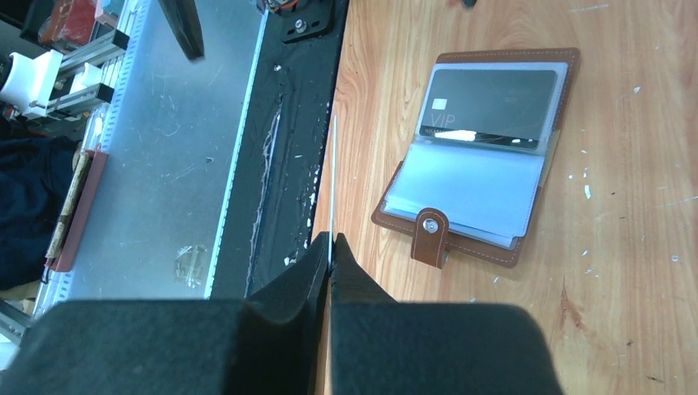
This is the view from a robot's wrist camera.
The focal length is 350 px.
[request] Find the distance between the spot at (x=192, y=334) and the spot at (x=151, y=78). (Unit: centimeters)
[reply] About 65.9 cm.
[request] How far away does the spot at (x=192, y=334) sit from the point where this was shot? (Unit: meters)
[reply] About 0.032 m.
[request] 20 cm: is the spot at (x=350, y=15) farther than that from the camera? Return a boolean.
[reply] True
